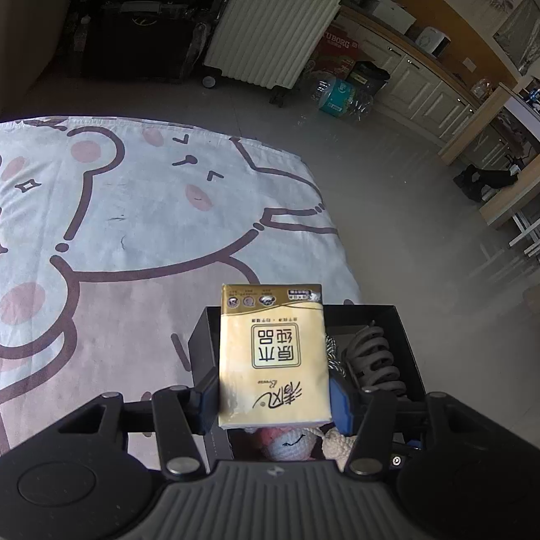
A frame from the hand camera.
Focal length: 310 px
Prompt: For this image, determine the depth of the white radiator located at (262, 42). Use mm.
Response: About 771 millimetres from the camera.

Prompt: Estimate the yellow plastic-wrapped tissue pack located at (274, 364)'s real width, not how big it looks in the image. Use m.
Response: 0.049 metres, roughly.

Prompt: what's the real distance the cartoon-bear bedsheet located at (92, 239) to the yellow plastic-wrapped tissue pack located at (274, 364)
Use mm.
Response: Around 248 millimetres, point to point.

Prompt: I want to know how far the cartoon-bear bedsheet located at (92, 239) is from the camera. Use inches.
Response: It's 10.7 inches away.

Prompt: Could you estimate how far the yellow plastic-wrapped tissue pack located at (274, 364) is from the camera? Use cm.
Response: About 13.7 centimetres.

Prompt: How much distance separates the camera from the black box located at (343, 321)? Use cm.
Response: Depth: 30.4 centimetres.

